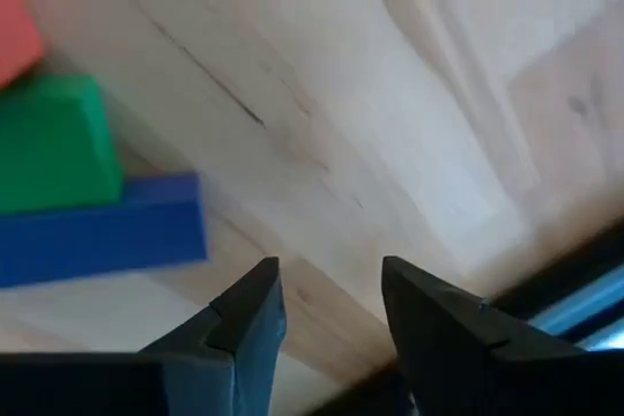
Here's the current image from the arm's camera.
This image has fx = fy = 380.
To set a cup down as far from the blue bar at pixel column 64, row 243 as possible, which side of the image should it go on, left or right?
right
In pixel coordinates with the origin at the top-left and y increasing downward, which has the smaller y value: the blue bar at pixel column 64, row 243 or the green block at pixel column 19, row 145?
the green block
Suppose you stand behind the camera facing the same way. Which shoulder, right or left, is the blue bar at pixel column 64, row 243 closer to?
left
